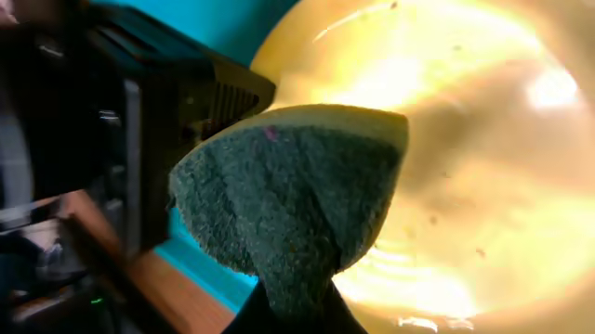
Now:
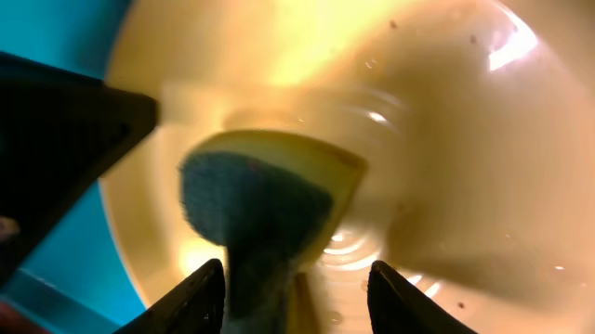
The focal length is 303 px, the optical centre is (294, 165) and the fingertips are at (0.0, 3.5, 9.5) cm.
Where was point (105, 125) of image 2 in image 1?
[247, 94]
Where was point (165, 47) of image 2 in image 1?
[288, 49]
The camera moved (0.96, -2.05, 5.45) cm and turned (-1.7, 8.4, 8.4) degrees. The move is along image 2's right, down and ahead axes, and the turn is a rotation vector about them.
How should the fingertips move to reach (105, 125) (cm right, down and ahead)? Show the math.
Match in image 1: (247, 94)
Lens distortion: small
Without the rotation = (247, 94) rotated by (1.7, -8.4, -8.4) degrees = (189, 93)
Shift in x = 189 − 105 = 84 px
Pixels from centre = 189 − 294 = -105 px
Depth = (focal length × move right − pixels from centre × move ahead) ÷ shift = (303 × 0.96 − (-105) × 5.45) ÷ 84 = (290.88 − (-572.25)) ÷ 84 = 863.13 ÷ 84 = 10.3 cm
Right of the camera = (x − centre x) × depth ÷ focal length = (105 − 294) × 10.3 ÷ 303 = -6.4 cm
Down from the camera = (y − centre y) × depth ÷ focal length = (125 − 165) × 10.3 ÷ 303 = -1.4 cm
From the fingertips = (right, down, depth) − fingertips = (-6.4, -1.4, 10.3) − (0.0, 3.5, 9.5) = (-6.4, -4.9, 0.8) cm
Would the fingertips close on that exact spot? no
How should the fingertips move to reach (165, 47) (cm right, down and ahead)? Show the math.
Match in image 1: (288, 49)
Lens distortion: small
Without the rotation = (288, 49) rotated by (1.7, -8.4, -8.4) degrees = (225, 42)
Shift in x = 225 − 165 = 60 px
Pixels from centre = 225 − 294 = -69 px
Depth = (focal length × move right − pixels from centre × move ahead) ÷ shift = (303 × 0.96 − (-69) × 5.45) ÷ 60 = (290.88 − (-376.05)) ÷ 60 = 666.93 ÷ 60 = 11.1 cm
Right of the camera = (x − centre x) × depth ÷ focal length = (165 − 294) × 11.1 ÷ 303 = -4.7 cm
Down from the camera = (y − centre y) × depth ÷ focal length = (47 − 165) × 11.1 ÷ 303 = -4.3 cm
From the fingertips = (right, down, depth) − fingertips = (-4.7, -4.3, 11.1) − (0.0, 3.5, 9.5) = (-4.7, -7.8, 1.6) cm
Would the fingertips close on that exact spot? no
